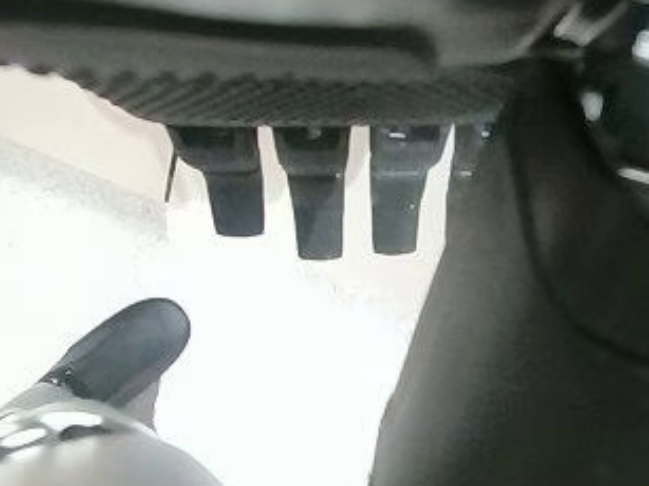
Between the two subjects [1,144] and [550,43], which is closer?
[550,43]

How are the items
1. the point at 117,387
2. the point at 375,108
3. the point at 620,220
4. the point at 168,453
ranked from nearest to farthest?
the point at 620,220
the point at 375,108
the point at 168,453
the point at 117,387

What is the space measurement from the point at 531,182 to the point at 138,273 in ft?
2.060

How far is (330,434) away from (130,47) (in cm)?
66.0

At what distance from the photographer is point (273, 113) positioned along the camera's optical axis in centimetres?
7.6

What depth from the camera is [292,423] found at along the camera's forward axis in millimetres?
673

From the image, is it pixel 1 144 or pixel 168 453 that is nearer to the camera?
pixel 168 453

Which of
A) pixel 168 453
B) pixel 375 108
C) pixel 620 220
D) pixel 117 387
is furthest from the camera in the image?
pixel 117 387

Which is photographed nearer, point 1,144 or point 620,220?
point 620,220

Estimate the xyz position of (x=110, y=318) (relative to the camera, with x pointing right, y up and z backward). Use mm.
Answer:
(-199, -73, -625)

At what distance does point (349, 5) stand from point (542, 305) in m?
0.029

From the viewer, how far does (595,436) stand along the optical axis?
53mm

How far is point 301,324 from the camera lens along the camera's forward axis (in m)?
0.689

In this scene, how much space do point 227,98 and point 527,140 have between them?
0.112ft

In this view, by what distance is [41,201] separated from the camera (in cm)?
63.4

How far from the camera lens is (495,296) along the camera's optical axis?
0.180 ft

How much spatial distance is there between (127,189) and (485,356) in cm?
63.5

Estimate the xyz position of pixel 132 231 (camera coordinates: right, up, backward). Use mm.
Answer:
(-185, 9, -651)

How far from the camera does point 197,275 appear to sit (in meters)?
0.666

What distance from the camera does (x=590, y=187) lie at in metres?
0.049

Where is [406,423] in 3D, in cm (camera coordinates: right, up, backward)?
(0.9, -1.9, -6.7)

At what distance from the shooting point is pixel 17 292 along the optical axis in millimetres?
617

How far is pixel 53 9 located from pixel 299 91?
2.3 cm
